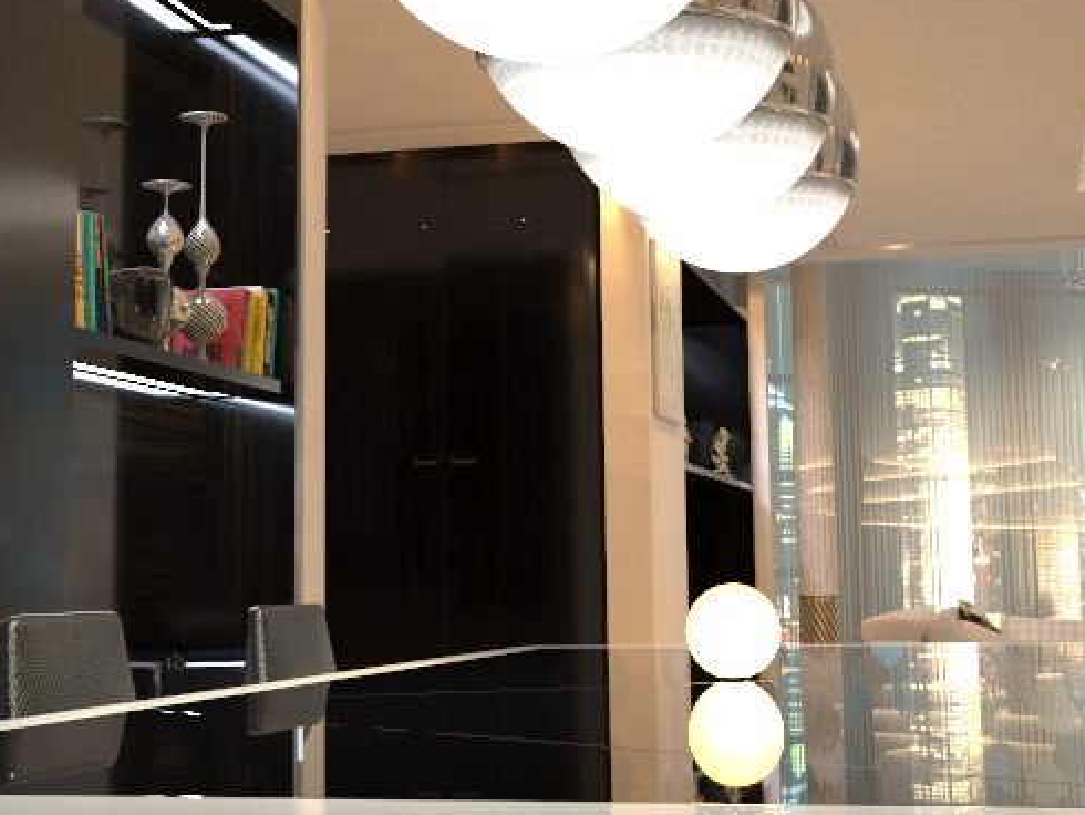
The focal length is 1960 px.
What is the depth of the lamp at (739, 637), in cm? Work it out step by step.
Edge pixels: (733, 582), (733, 680)
True size ≈ 13.1 cm
Size in pixels = 680 − 582 = 98 px
Distance from the camera = focal length × true size / size in pixels = 1960 × 13.1 / 98 = 262.0 cm
